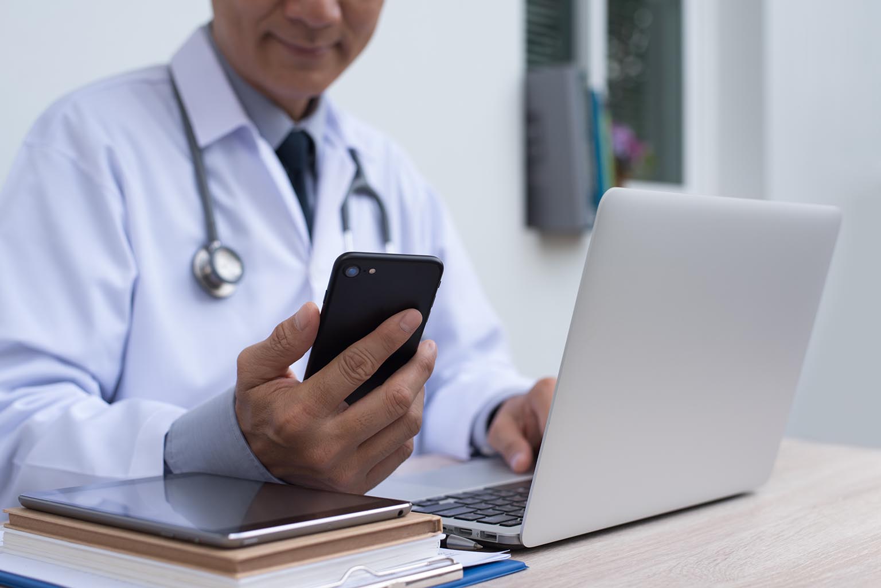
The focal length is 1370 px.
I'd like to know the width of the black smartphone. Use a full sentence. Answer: Width-wise, the black smartphone comes in at 74 mm.
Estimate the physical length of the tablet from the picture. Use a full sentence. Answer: The physical length of the tablet comes to roughly 233 mm.
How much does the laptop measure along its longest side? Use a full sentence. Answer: Tip to tip, the laptop measures about 325 mm.
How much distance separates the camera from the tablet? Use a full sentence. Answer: Along the camera's viewing axis, the tablet is 829 mm out.
